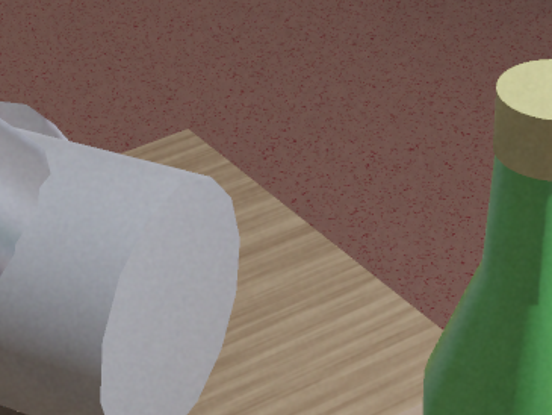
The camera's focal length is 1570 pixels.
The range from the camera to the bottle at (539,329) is 408mm.
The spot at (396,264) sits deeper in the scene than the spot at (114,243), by 1699mm.
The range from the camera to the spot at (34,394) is 560mm.
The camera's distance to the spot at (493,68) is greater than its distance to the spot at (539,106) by 2314mm.
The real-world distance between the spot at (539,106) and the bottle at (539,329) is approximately 61mm.
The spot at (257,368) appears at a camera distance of 664mm.
